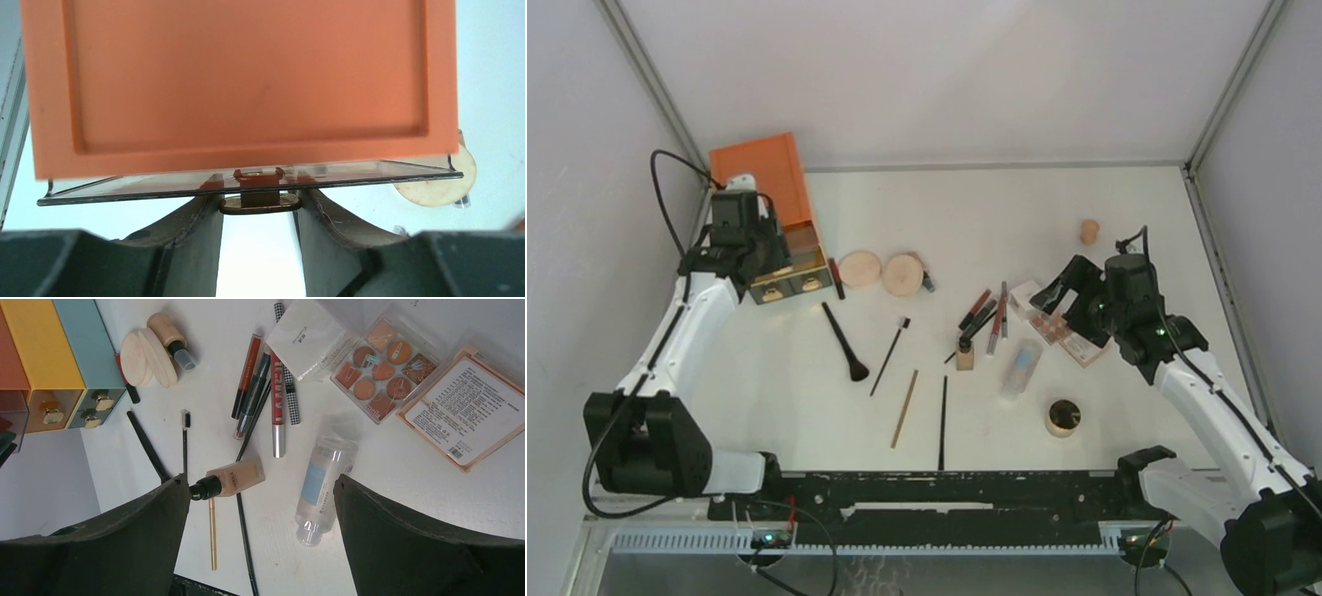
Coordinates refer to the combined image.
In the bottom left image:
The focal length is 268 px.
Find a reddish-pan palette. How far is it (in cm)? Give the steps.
Position in the image: (383, 367)
Edges: (357, 342), (411, 393)
Apparent span = sqrt((411 - 357)**2 + (393 - 342)**2) = 74 px
Physical span ~ 6.4 cm
Depth = focal length * physical span / apparent span = 268 * 6.4 / 74 = 23.2 cm
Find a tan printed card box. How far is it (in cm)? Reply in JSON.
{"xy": [468, 410], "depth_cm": 19.4}
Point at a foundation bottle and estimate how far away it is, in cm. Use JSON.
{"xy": [232, 479], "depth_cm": 29.9}
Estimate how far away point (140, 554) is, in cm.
8.9
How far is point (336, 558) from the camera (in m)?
0.299
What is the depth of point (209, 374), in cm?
36.8
